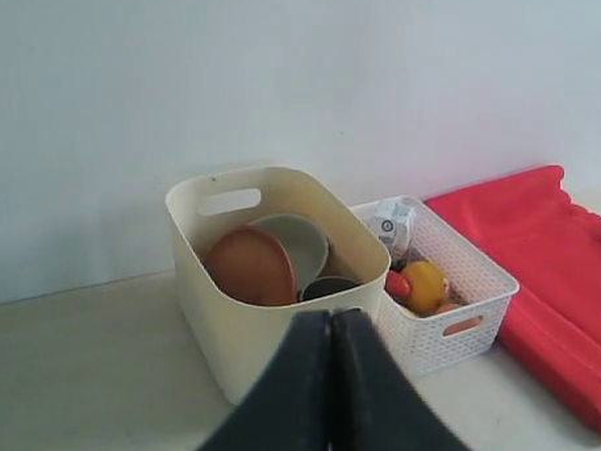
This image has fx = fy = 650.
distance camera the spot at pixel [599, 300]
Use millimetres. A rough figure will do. 799
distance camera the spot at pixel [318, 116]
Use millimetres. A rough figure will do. 789
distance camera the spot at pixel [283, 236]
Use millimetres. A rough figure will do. 776
